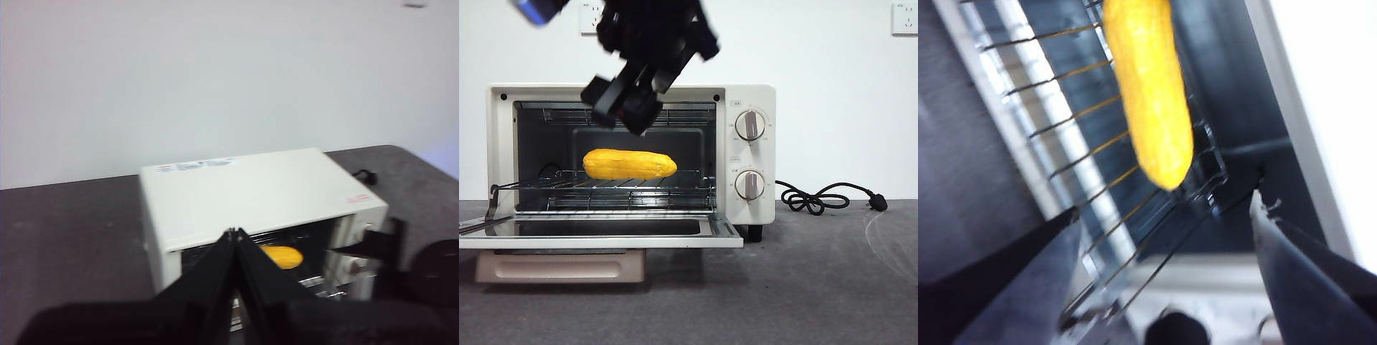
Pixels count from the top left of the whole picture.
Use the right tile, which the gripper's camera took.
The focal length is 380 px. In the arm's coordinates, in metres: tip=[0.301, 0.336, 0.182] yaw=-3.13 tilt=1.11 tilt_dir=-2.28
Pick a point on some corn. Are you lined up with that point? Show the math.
Corn: at (1146, 77)
Where the gripper would land if it went straight down: (935, 255)
Offset right in the image ≈ 0.045 m
Offset up in the image ≈ 0.099 m
Image right, in the arm's axes = (cos(yaw), sin(yaw)) = (cos(-3.13), sin(-3.13)) = (-1.000, -0.012)
Image up, in the arm's axes = (-sin(yaw), cos(yaw)) = (0.012, -1.000)
Move = offset right × image right + offset up × image up = 0.045 × (-1.000, -0.012) + 0.099 × (0.012, -1.000) = (-0.044, -0.100) m
Goal = tip + move = (0.301, 0.336) + (-0.044, -0.100) = (0.257, 0.236) m
Length of the move = √((-0.044)² + (-0.100)²) = 0.109 m
Lined up (within 0.02 m)? 0.109 ≥ 0.02, so no
